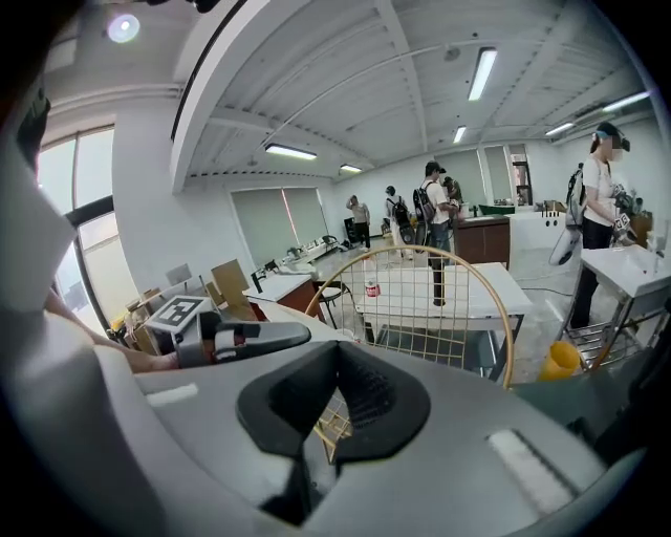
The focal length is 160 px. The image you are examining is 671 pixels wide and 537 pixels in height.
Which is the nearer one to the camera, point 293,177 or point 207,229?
point 207,229

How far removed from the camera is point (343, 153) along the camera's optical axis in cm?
355.9

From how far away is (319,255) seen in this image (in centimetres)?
537.2

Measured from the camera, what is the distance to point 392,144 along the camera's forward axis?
370.5cm

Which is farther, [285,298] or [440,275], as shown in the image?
[285,298]

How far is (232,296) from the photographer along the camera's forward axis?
9.534ft

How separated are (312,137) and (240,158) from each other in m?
1.524

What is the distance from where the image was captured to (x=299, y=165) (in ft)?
13.121

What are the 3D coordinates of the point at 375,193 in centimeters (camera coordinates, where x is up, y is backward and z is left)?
(261.0, -545.3, -137.7)

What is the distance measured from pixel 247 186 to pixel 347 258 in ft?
10.925

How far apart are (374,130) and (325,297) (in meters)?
3.686

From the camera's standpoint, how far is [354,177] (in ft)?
18.314

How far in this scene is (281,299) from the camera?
43.86 inches

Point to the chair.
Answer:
[440,304]

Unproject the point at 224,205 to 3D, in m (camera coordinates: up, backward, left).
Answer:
(1.352, -3.025, 2.588)

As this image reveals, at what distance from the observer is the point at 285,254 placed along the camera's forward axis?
177.90 inches

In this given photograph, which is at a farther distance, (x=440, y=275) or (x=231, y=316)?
(x=231, y=316)

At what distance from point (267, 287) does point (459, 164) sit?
6.149 m
